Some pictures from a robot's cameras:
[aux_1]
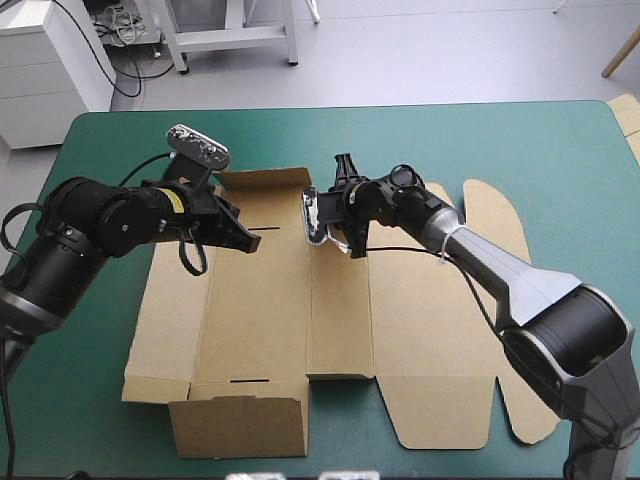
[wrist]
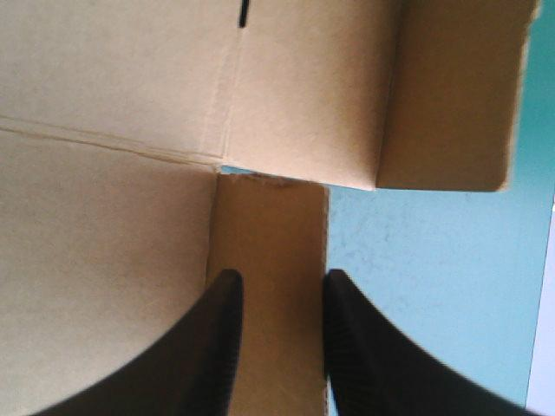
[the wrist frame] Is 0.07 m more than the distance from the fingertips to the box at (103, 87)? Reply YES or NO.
NO
